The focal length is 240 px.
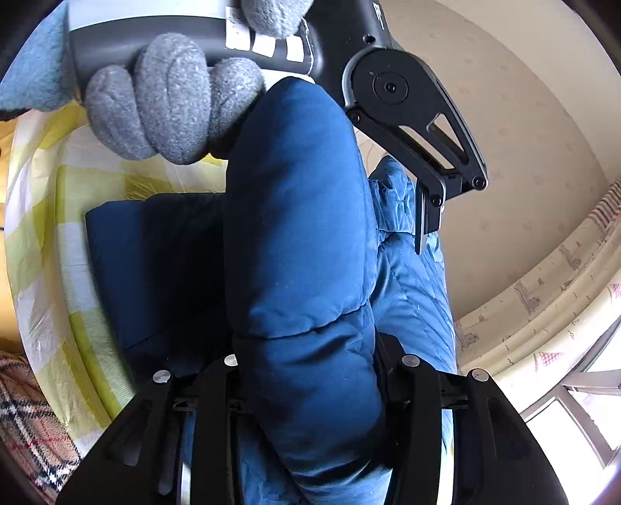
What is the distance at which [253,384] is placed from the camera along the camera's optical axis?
2.57 inches

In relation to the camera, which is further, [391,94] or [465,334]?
[465,334]

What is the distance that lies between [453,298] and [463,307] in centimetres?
8.5

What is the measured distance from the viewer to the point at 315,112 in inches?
2.62

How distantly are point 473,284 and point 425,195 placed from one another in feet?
4.157

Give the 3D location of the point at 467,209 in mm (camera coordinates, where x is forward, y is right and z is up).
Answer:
(1088, 845, 256)

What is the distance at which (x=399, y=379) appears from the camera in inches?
2.75

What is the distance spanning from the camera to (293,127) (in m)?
0.065

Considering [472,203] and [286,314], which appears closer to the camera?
[286,314]

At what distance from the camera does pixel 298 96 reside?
6.4cm

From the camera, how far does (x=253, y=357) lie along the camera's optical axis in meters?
0.066

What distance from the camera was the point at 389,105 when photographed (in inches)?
3.94

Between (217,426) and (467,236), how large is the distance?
136.3cm

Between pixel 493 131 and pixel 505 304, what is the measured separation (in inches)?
39.78

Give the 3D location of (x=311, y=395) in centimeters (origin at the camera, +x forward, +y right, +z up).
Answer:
(6.1, 0.0, -4.0)

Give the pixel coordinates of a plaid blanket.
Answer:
(27,419)

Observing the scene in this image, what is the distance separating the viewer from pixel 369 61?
0.088 metres

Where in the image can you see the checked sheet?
(78, 194)

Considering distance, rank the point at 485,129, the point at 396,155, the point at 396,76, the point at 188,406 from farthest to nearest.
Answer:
the point at 485,129 > the point at 396,155 > the point at 396,76 > the point at 188,406
